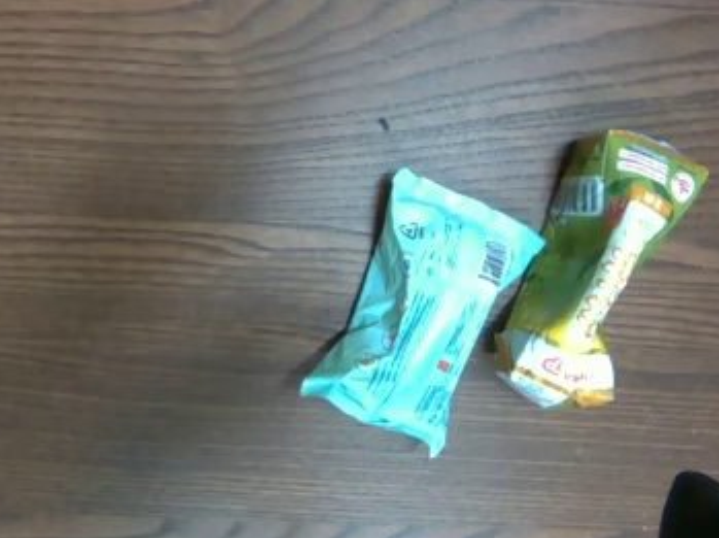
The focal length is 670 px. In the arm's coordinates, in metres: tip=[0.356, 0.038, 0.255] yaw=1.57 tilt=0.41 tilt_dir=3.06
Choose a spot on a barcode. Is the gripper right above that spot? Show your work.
Barcode: pixel (495, 250)
Spot straight below the gripper: (280, 310)
Error right in the image ≈ 0.106 m
Error up in the image ≈ 0.034 m
Image right, in the arm's axes = (cos(yaw), sin(yaw)) = (cos(1.57), sin(1.57)) = (0.001, 1.000)
Image up, in the arm's axes = (-sin(yaw), cos(yaw)) = (-1.000, 0.001)
Move = error right × image right + error up × image up = 0.106 × (0.001, 1.000) + 0.034 × (-1.000, 0.001) = (-0.034, 0.106) m
Target = tip + move = (0.356, 0.038) + (-0.034, 0.106) = (0.322, 0.144) m
Distance to move = √((-0.034)² + 0.106²) = 0.111 m
Lined up (within 0.02 m)? 0.111 ≥ 0.02, so no
